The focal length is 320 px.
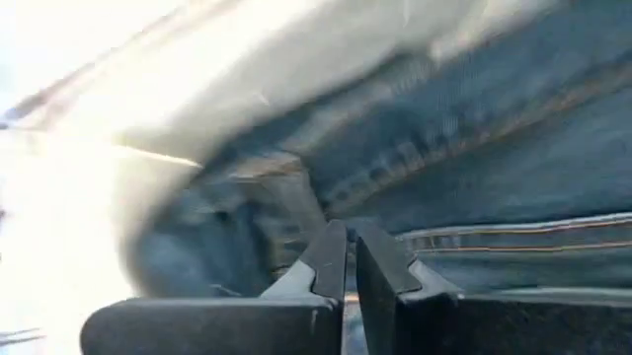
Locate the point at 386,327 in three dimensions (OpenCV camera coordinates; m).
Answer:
(0.014, 0.031, 0.066)

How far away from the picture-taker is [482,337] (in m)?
0.04

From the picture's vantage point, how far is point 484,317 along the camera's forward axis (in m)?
0.04

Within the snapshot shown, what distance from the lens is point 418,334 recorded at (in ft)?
0.17

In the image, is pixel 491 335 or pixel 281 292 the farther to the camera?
pixel 281 292

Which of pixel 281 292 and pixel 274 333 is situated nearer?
pixel 274 333

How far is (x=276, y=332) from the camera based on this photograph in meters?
0.04

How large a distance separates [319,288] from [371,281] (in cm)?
1.8

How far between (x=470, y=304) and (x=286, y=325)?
0.072ft

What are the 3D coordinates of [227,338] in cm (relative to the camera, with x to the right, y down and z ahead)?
(-1.0, 1.7, 3.5)

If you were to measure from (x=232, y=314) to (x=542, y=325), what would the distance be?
0.03 m

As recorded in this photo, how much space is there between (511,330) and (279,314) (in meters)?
0.03

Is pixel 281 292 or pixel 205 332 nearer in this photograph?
pixel 205 332

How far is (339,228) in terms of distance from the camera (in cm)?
9.6

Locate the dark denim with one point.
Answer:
[444, 168]

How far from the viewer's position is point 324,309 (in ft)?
0.12

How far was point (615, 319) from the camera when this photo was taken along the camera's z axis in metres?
0.04

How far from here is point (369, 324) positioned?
7.8cm
